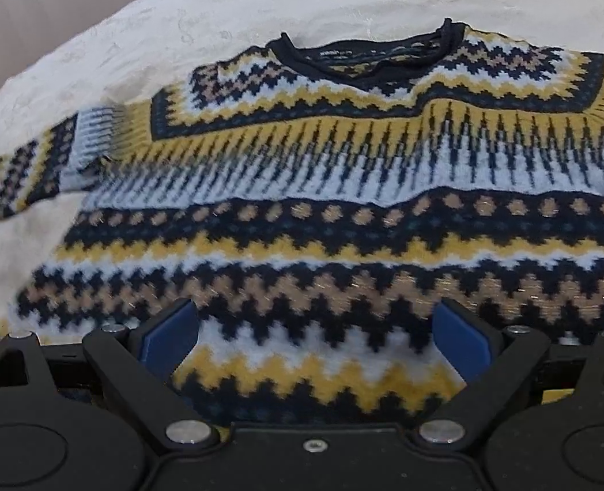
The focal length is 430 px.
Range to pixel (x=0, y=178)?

approximately 0.363 metres

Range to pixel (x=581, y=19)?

approximately 0.317 metres

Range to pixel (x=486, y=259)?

approximately 0.162 metres

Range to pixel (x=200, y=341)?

approximately 0.179 metres

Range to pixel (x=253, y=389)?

approximately 0.159 metres

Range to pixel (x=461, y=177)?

approximately 0.206 metres

